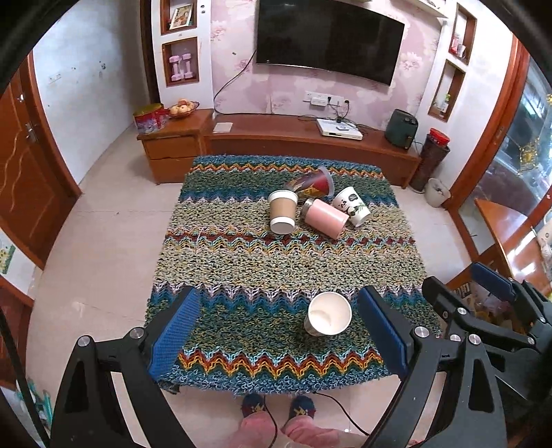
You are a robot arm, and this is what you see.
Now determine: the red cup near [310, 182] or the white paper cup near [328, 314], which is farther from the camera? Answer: the red cup
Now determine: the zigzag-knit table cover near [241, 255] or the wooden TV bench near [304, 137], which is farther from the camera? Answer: the wooden TV bench
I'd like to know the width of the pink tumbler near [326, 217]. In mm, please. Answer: around 91 millimetres
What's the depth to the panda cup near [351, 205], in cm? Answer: around 49.1 centimetres
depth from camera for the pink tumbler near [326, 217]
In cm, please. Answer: around 46.3 centimetres
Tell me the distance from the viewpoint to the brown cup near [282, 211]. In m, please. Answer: around 0.458 metres
